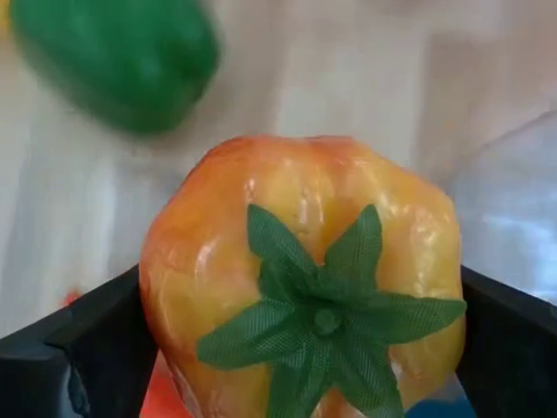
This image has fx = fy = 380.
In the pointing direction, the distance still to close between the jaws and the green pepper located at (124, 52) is 6 cm.
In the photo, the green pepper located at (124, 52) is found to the left of the gripper.
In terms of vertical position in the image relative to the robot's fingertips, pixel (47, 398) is further down.
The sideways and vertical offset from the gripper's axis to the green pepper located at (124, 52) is 7 cm to the left and 6 cm up.
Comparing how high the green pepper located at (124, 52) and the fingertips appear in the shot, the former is higher.
